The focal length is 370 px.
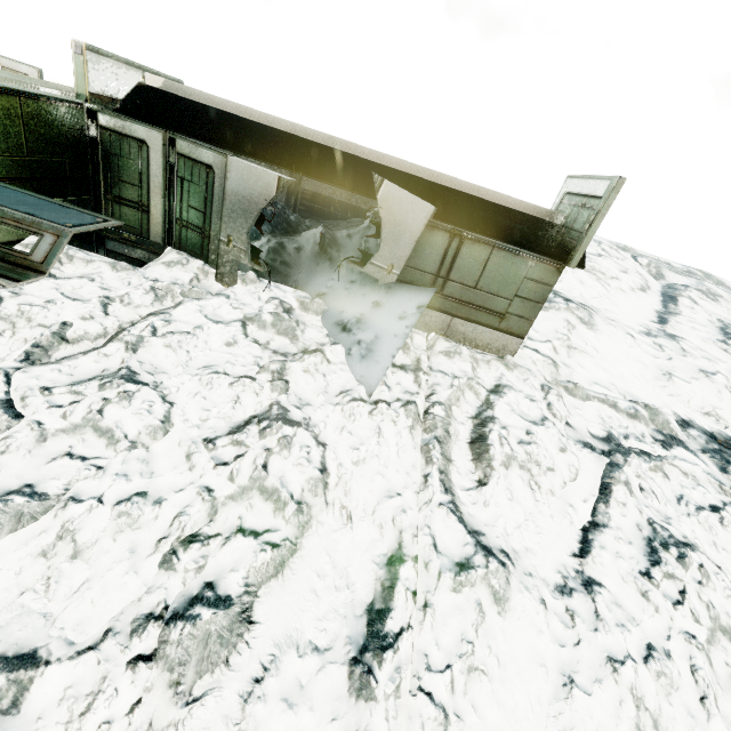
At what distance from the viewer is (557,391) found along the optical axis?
8.40m

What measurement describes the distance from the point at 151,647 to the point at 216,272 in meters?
6.84

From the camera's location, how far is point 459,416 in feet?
23.1

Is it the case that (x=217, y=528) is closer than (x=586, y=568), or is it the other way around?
(x=217, y=528)

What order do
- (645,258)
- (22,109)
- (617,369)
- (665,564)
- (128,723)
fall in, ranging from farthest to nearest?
(645,258), (617,369), (22,109), (665,564), (128,723)

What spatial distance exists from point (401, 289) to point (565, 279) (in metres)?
9.77

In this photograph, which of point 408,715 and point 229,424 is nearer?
point 408,715

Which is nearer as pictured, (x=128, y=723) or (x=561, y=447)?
(x=128, y=723)

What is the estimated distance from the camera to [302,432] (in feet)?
18.0

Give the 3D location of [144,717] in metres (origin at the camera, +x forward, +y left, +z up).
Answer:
(3.07, 1.86, -2.96)

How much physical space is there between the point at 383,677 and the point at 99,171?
10810 millimetres

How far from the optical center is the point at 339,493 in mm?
5133

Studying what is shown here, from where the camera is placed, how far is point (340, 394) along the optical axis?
6.45m

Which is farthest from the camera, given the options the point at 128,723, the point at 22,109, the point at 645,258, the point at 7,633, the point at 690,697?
the point at 645,258

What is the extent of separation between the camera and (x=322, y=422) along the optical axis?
19.2 ft

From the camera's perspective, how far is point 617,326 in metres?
12.4

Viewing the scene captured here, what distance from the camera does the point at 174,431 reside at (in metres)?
5.10

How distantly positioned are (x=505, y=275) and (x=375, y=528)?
6.11 meters

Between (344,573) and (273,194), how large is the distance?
641 centimetres

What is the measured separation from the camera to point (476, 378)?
802cm

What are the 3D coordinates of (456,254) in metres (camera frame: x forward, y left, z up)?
(8.09, -2.01, 2.47)

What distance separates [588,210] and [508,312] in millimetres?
2590

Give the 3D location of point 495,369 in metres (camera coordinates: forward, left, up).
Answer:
(8.52, -3.02, -0.09)
